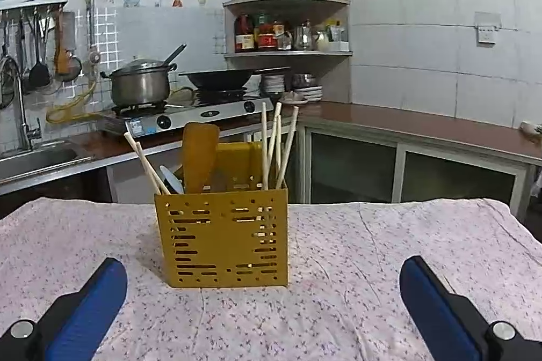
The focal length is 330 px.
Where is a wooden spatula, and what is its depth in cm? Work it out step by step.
Location: (199, 137)
Opposite edges: (182, 157), (215, 159)
Size in the image = sqrt((215 - 182)^2 + (159 - 157)^2) = 33 px
True size: about 4.3 cm
Distance from the camera = focal length * true size / size in the image = 330 * 4.3 / 33 = 43.0 cm
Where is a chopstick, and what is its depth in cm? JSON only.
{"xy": [159, 188], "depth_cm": 38.0}
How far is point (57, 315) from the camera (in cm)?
7.2
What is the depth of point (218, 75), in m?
1.436
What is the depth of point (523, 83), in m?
1.179
